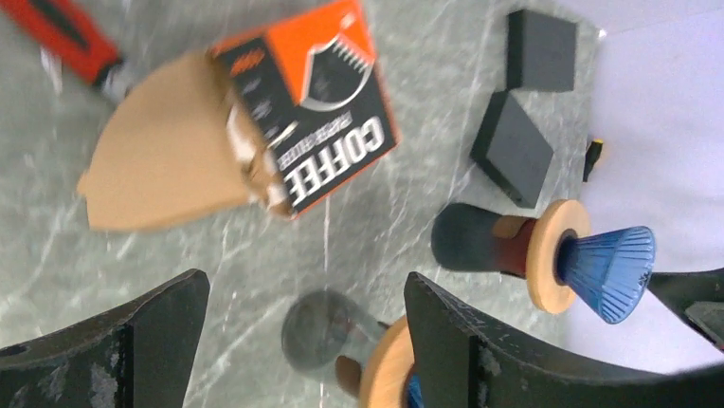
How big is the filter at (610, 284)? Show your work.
True size ≈ 8.6 cm
Edges: (602, 233), (617, 323)
Size in pixels = √((617 − 602)² + (323 − 233)²) = 91 px
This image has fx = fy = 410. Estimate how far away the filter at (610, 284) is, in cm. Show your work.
Depth = focal length × true size / size in pixels = 410 × 8.6 / 91 = 38.7 cm
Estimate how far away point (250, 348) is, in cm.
37.9
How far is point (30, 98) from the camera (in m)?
0.259
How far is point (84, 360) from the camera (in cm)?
7.2
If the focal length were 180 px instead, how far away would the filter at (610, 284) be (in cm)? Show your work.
Depth = focal length × true size / size in pixels = 180 × 8.6 / 91 = 17.0 cm
